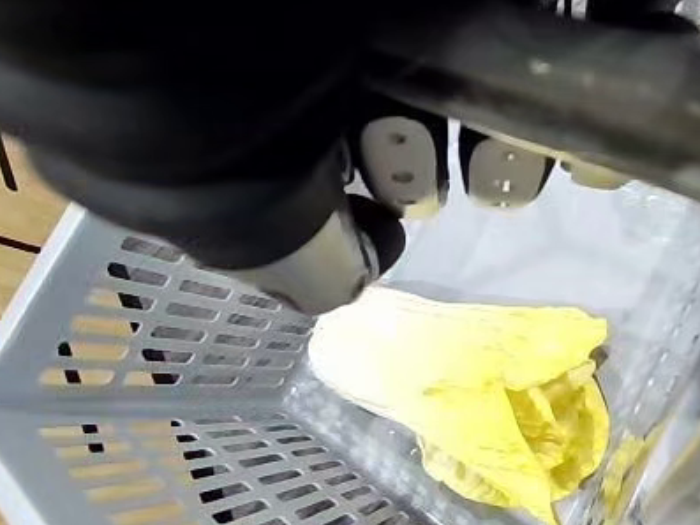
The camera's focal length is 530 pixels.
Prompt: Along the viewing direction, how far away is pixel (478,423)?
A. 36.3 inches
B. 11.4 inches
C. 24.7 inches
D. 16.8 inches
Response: B

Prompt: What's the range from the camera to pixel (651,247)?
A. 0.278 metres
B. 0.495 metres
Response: A

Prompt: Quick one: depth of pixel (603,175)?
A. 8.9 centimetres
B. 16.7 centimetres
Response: A

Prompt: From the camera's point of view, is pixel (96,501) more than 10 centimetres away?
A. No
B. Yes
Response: B

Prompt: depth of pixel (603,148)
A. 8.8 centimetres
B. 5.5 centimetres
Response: B

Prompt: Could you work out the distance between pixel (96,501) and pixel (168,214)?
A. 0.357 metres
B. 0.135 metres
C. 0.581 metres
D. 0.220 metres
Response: D

